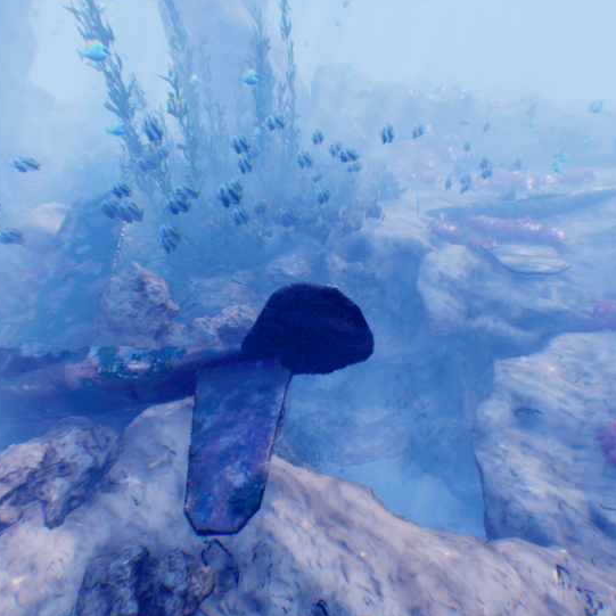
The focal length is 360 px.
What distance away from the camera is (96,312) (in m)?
9.20

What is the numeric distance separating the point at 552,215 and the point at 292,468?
48.9 ft

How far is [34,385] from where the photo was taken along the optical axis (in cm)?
651

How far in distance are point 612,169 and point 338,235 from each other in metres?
16.7

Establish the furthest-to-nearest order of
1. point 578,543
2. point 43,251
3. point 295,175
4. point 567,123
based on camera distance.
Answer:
point 567,123
point 295,175
point 43,251
point 578,543

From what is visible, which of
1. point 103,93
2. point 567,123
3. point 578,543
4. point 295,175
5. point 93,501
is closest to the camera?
point 93,501

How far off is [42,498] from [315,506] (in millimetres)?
4091

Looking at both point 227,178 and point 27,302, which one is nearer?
point 27,302

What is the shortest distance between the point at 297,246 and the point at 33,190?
48.2 feet

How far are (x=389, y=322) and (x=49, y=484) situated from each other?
11.4 meters

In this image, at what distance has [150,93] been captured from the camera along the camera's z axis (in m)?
39.6

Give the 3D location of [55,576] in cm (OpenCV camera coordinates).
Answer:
(-328, 348, 486)

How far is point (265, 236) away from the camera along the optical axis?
539 inches

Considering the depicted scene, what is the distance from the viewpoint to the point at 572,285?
40.0ft

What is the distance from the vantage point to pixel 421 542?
17.4 feet

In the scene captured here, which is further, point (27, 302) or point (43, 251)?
point (43, 251)

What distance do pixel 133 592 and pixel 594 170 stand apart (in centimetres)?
2584

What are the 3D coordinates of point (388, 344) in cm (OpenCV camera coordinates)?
(315, 139, 1417)

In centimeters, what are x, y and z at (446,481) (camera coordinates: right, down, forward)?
(540, 669, 1427)

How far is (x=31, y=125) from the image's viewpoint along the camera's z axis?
24899 millimetres

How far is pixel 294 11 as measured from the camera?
66.9m

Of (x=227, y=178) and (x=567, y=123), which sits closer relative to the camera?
(x=227, y=178)

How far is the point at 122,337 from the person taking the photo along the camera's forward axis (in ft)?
25.7
